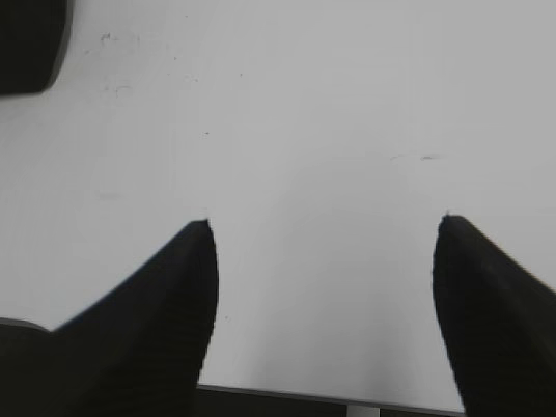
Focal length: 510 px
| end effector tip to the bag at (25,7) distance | 33.5 cm. |
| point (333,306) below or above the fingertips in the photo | Below. |
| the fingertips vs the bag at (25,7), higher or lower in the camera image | Lower. |
